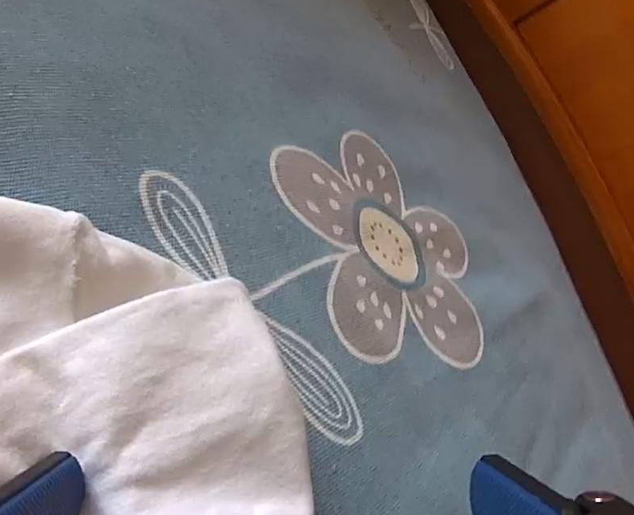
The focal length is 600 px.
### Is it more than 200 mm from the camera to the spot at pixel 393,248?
Yep

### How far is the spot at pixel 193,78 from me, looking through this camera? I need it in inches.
10.3 in

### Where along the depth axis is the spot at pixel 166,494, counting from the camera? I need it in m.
0.142 m

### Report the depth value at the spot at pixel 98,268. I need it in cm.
16.5 cm

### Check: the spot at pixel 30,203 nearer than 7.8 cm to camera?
Nope

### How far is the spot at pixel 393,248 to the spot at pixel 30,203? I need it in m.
0.209 m

